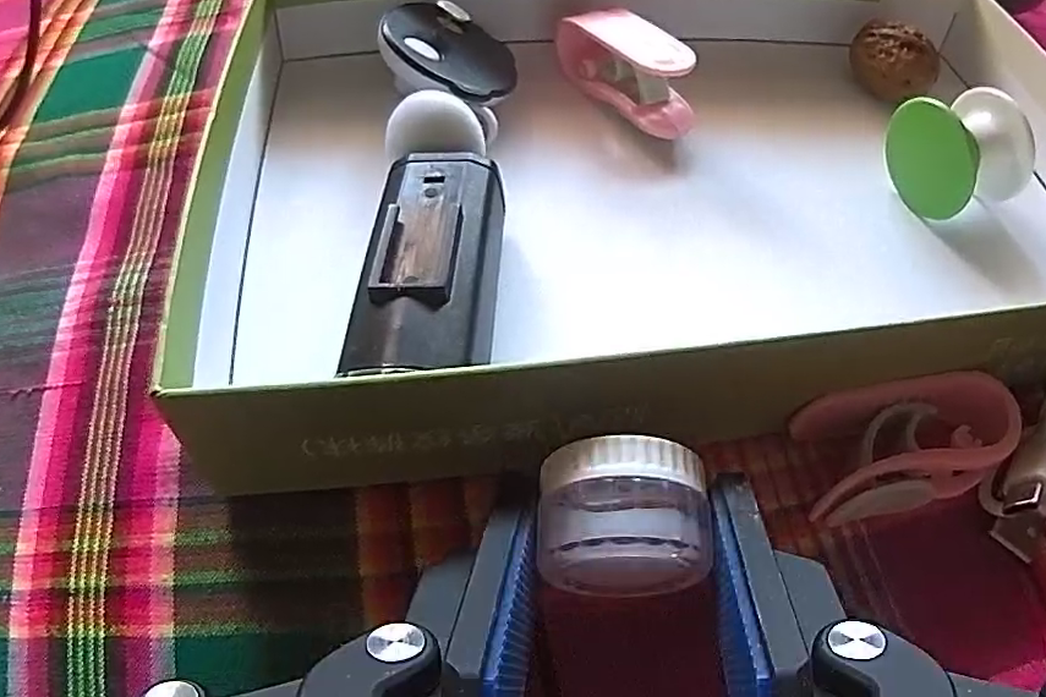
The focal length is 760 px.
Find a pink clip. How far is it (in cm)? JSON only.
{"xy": [617, 56], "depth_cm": 18.9}
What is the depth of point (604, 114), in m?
0.203
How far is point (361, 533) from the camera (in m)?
0.125
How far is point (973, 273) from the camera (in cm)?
18.5
